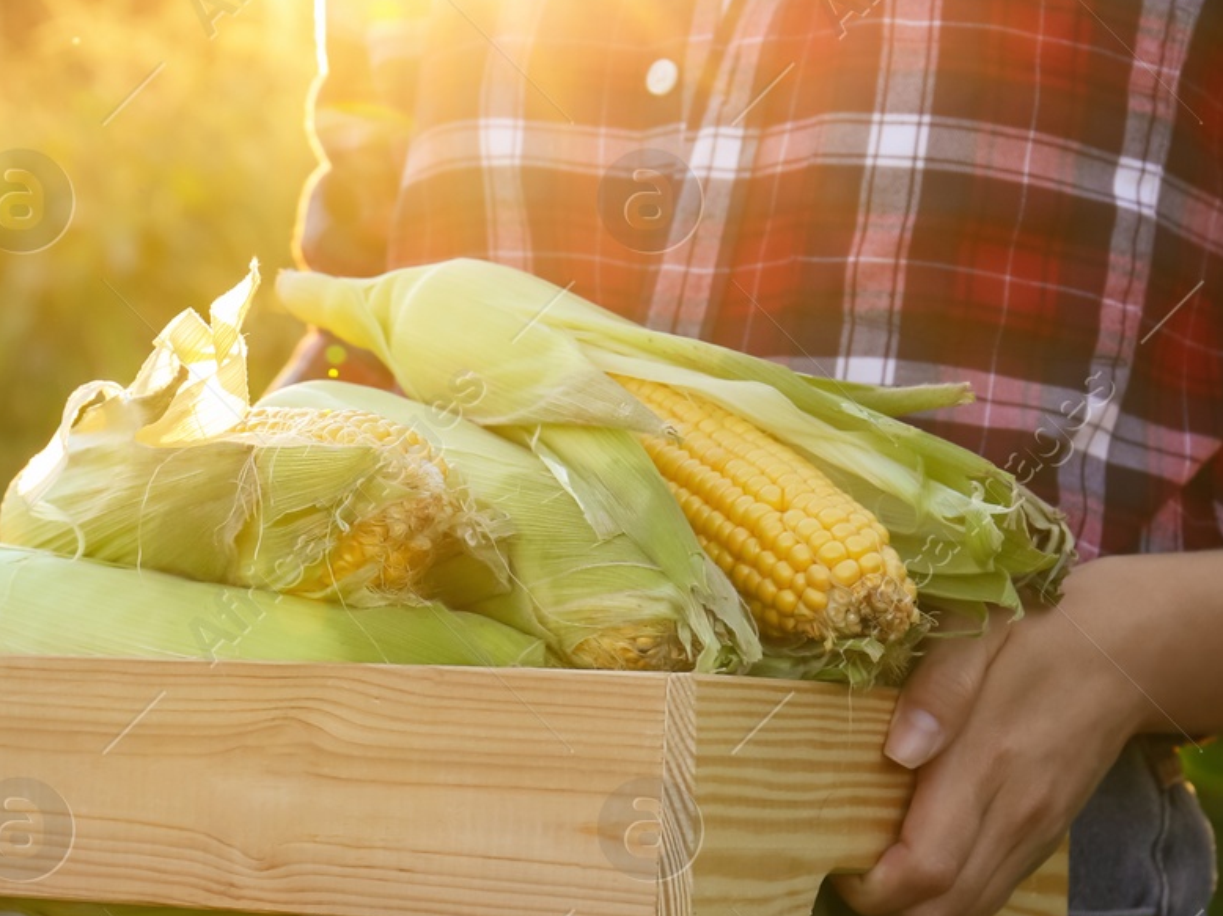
Question: What is the true length of the green corn husk @ (821, 420), not its size in pixels?
Answer: Approximately 26.1 cm

Question: Depth of the green corn husk @ (821, 420) from the viewer?
Answer: Approximately 93.1 cm

